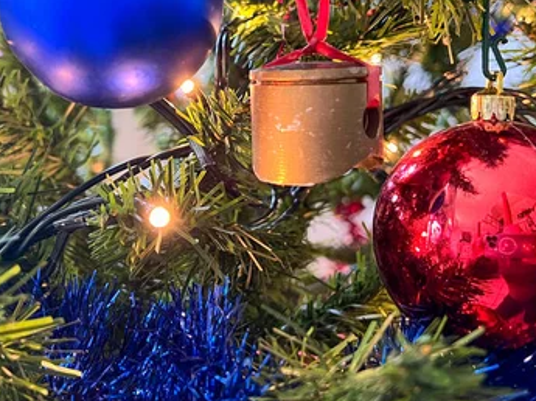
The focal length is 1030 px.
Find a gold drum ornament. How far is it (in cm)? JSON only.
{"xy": [314, 122], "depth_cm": 27.6}
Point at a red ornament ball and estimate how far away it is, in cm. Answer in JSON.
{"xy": [501, 237], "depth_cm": 26.2}
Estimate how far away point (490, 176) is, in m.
0.27
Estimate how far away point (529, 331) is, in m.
0.27
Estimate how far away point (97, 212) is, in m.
0.33
